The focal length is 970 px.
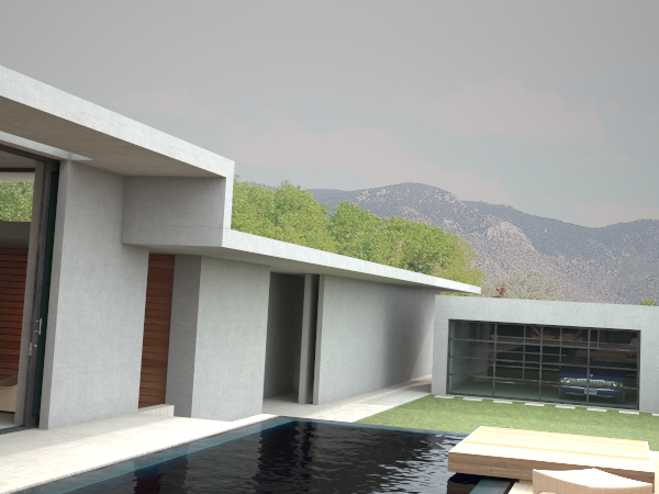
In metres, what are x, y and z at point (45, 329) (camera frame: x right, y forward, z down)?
(-3.49, 11.88, 1.02)

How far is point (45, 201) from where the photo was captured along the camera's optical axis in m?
11.7

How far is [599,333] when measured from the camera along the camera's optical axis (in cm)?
2660

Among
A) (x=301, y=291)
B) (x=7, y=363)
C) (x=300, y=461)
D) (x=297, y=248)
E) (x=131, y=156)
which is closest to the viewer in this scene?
(x=300, y=461)

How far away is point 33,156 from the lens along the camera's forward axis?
1140 cm

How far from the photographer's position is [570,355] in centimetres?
2676

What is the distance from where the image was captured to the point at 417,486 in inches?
371

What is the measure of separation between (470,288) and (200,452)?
2468cm

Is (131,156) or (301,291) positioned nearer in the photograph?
(131,156)

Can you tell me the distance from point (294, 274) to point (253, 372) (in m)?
6.61

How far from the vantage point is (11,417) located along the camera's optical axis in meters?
12.3

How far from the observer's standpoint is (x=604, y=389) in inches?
1041

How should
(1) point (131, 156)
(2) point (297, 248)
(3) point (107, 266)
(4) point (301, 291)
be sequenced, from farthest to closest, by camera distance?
(4) point (301, 291), (2) point (297, 248), (3) point (107, 266), (1) point (131, 156)

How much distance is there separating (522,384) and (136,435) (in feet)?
56.7

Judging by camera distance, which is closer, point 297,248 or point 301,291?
point 297,248

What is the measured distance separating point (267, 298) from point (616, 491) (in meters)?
11.1

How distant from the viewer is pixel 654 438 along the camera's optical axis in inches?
782

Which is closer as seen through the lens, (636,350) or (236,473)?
(236,473)

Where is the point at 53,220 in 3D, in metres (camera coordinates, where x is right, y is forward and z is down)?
(-3.42, 11.93, -0.33)

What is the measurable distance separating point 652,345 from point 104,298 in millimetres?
17658

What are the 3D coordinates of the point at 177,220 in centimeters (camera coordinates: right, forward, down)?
(-203, 1291, -36)

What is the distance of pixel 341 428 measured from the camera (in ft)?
44.0

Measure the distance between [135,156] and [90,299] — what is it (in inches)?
89.1
